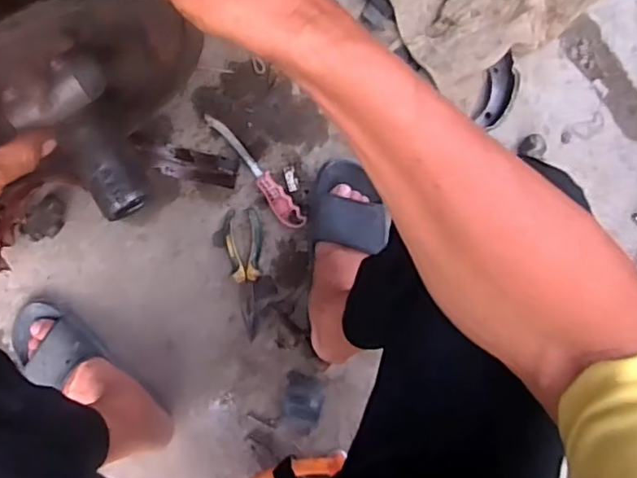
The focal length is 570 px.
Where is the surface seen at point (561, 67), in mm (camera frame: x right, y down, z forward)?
(369, -265, 946)

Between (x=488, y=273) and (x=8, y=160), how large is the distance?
11.18 inches

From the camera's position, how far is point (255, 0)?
27.1 cm

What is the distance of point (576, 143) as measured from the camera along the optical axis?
94.8 cm

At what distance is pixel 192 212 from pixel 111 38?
48.7cm

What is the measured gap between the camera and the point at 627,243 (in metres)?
0.963

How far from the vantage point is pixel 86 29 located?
0.341 meters

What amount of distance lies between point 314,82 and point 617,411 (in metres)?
0.213

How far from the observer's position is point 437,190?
305 millimetres

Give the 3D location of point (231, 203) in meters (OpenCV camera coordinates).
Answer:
(-0.132, -0.053, 0.848)

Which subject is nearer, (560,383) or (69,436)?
(560,383)

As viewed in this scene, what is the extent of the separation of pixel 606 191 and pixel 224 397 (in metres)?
0.677

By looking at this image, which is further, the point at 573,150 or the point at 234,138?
the point at 573,150

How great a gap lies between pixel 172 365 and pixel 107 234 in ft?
0.707

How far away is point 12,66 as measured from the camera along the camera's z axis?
1.039 ft

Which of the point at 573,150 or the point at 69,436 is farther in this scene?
the point at 573,150

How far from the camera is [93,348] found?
0.781 metres

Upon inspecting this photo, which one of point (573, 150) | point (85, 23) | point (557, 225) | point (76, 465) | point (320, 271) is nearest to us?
point (557, 225)

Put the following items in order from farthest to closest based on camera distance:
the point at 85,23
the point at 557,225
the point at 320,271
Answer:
1. the point at 320,271
2. the point at 85,23
3. the point at 557,225

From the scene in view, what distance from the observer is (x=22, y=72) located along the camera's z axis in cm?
32.1

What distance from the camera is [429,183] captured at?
305 mm

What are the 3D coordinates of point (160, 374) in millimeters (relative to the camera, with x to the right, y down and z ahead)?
(-239, 204, 840)

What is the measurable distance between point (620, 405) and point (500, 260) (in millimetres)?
85
